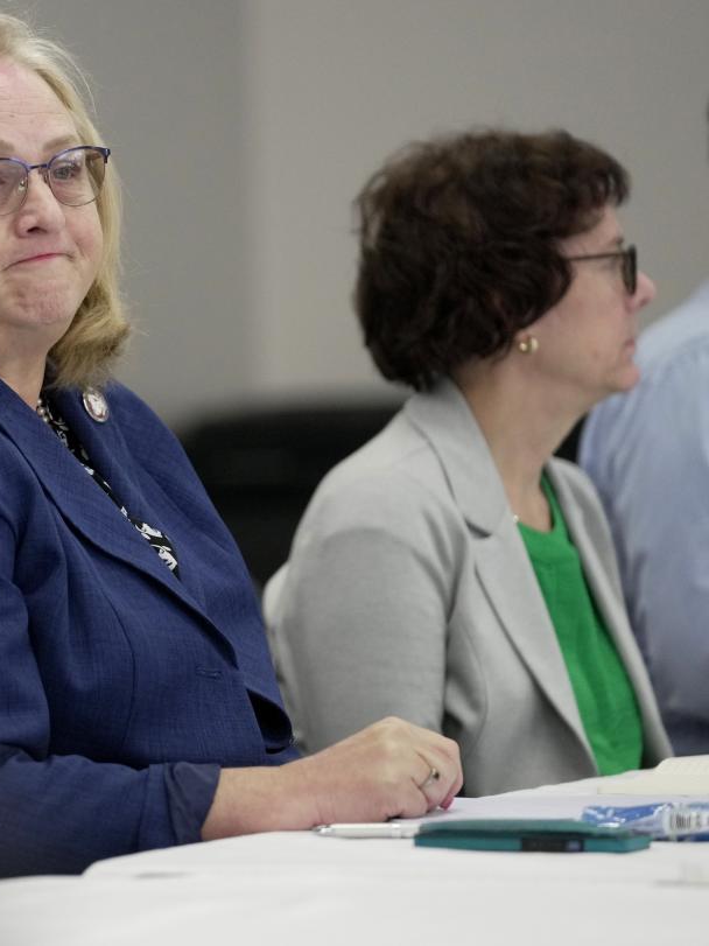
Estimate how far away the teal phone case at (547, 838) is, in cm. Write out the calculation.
Edge pixels: (415, 834), (650, 837)
Real span ≈ 14.9 cm
Apparent span = √((650 − 415)² + (837 − 834)²) = 235 px
Focal length ≈ 6070 px
Depth = focal length × real span / apparent span = 6070 × 14.9 / 235 = 384.9 cm
